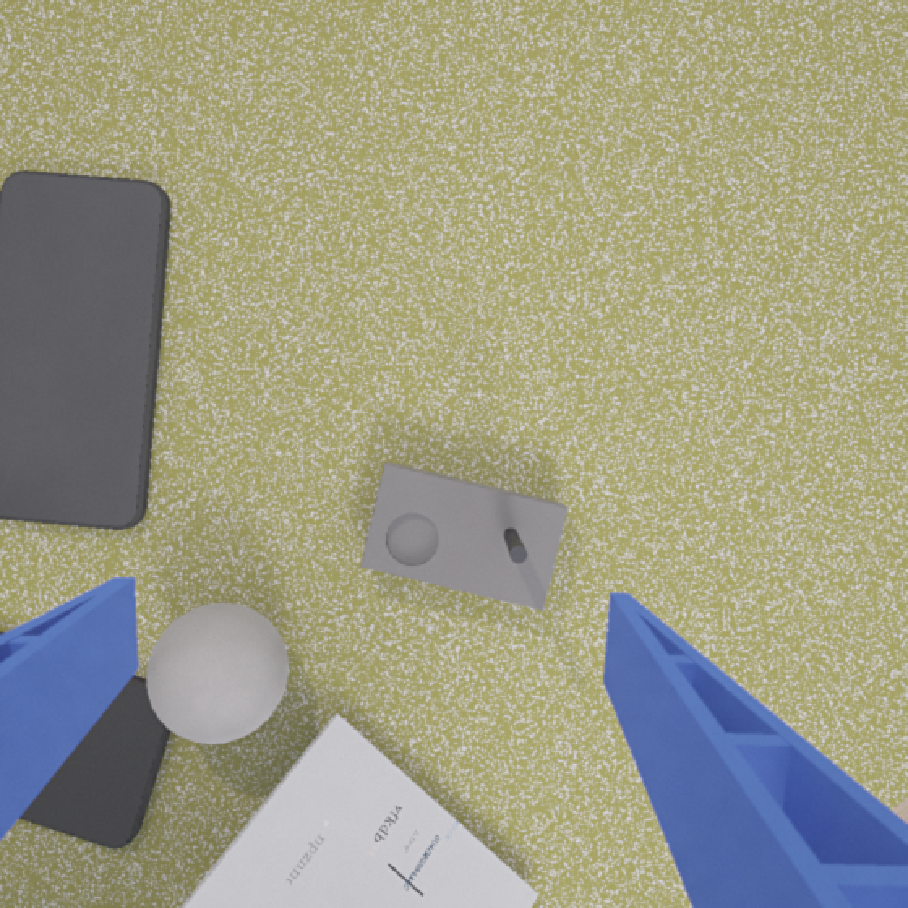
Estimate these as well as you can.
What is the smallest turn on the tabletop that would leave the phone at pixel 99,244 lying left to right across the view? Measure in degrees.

85

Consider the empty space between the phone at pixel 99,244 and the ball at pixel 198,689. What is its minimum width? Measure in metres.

0.050

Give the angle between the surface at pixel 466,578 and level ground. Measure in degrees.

0

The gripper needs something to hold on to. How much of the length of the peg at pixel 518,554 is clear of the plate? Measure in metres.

0.057

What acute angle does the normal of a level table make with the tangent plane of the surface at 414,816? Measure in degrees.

55

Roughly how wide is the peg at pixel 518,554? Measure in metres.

0.006

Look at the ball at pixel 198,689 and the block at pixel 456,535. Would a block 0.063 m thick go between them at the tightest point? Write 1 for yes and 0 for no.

0

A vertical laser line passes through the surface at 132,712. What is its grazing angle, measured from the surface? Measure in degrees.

90

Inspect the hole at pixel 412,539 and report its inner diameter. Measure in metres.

0.023

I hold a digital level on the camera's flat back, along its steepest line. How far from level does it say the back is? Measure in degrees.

2

